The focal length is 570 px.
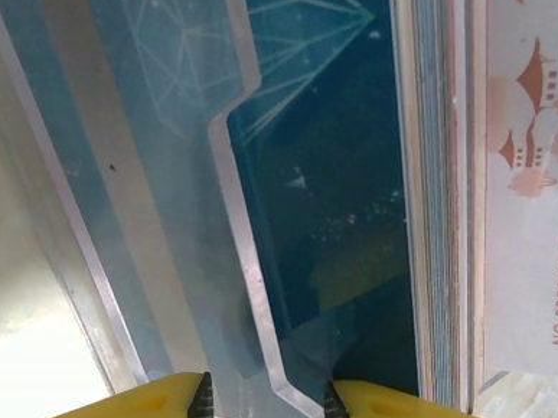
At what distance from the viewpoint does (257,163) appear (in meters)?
0.078

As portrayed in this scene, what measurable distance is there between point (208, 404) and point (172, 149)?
0.040 m

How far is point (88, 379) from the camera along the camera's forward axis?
0.115 metres

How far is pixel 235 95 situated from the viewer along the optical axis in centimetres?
7.4

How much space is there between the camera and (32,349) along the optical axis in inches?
4.12

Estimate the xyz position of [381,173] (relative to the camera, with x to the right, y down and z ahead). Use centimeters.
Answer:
(1.2, -0.4, 7.0)

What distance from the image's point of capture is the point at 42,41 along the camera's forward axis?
83mm

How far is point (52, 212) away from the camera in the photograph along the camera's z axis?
100 mm

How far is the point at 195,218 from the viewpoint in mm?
89

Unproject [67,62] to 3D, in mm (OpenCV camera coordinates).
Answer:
(-32, -22, 83)

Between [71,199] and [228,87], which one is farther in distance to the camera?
[71,199]

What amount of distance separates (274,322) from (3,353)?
51 millimetres

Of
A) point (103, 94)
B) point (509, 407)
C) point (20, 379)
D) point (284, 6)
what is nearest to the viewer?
point (284, 6)

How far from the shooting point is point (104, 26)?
77mm

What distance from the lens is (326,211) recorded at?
0.076 meters

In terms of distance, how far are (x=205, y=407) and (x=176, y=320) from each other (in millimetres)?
22

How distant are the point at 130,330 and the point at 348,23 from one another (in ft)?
0.254

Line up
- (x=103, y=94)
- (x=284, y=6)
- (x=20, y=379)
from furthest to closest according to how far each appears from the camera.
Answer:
(x=20, y=379)
(x=103, y=94)
(x=284, y=6)

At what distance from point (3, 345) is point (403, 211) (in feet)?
0.247

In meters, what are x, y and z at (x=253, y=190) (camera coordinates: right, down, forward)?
(-0.004, -0.003, 0.080)

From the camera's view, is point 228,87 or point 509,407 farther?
point 509,407
